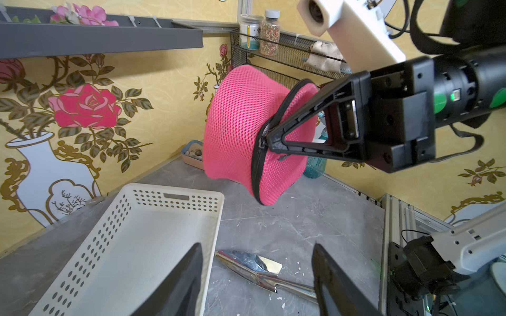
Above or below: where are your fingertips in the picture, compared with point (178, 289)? above
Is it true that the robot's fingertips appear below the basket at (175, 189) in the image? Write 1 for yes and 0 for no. 1
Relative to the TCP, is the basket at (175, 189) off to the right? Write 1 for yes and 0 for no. 0
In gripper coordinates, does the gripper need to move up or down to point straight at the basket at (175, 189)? down
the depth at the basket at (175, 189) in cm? 46.9cm
